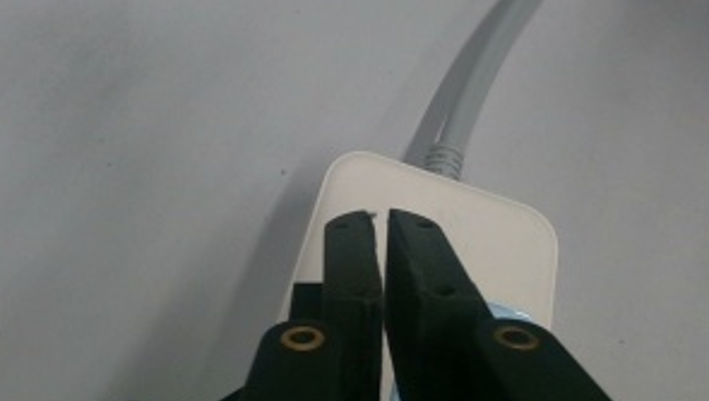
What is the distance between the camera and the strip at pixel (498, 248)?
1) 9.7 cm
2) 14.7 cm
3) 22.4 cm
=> 2) 14.7 cm
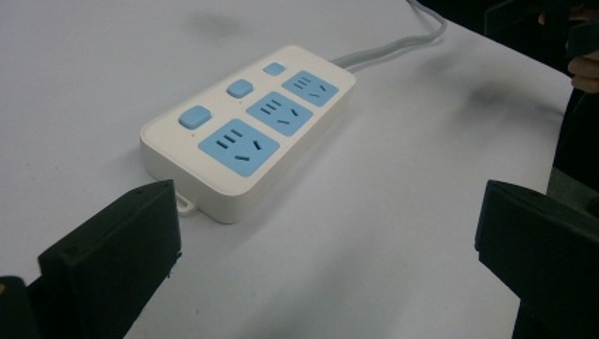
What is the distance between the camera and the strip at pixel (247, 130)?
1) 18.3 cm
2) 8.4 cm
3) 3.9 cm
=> 1) 18.3 cm
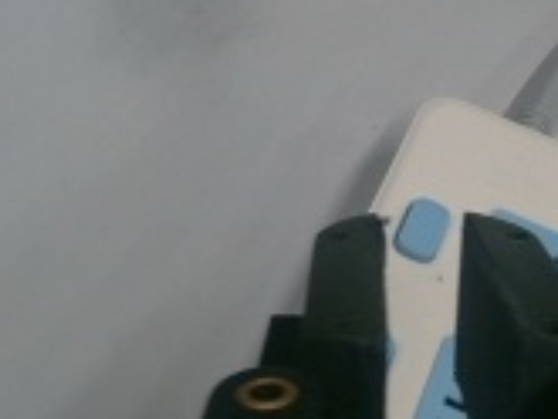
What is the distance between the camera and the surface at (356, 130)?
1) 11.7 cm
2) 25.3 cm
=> 2) 25.3 cm
